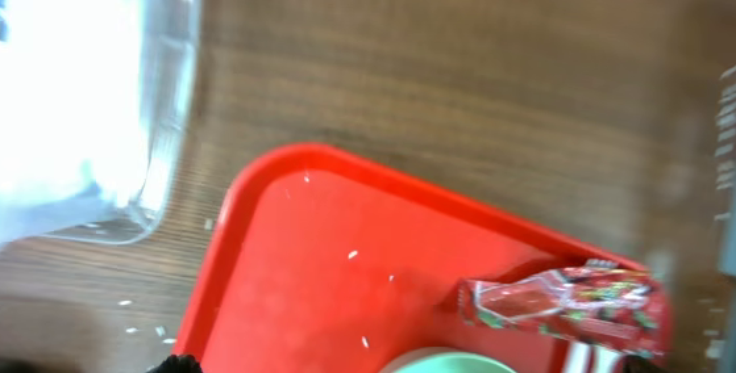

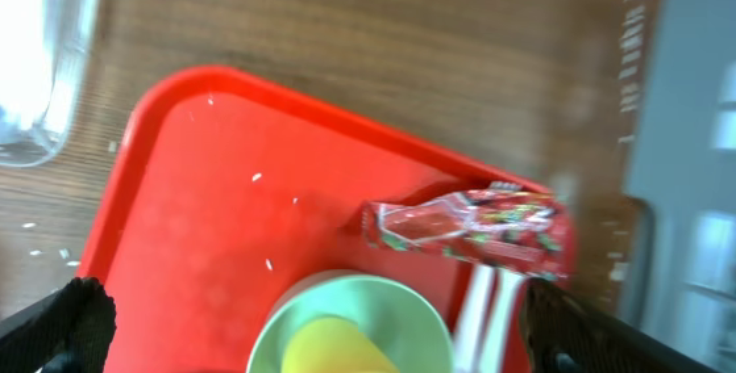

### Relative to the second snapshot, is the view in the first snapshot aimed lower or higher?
Higher.

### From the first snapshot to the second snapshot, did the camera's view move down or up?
Down.

